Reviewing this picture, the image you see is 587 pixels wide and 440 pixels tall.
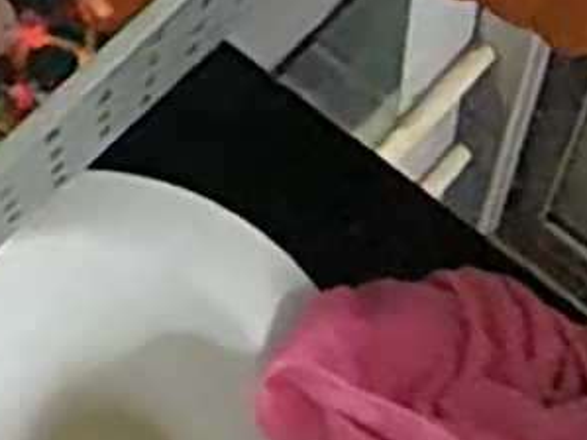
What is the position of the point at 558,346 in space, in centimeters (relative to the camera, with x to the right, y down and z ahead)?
(8.0, 3.8, 42.6)

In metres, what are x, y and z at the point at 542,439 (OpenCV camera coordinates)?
(0.069, 0.061, 0.391)

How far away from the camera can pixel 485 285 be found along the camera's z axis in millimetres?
430

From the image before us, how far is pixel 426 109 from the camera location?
3.527 feet

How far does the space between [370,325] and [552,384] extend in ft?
0.186

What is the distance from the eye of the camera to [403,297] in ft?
1.384

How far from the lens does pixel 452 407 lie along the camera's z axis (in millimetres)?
386

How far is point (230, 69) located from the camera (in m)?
0.508

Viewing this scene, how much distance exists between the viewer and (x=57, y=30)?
36.3 centimetres

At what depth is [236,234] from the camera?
1.464ft

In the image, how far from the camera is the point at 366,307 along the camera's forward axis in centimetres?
41.9

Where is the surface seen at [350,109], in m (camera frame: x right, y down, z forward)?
(0.043, -0.083, 1.065)

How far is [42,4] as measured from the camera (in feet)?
1.204
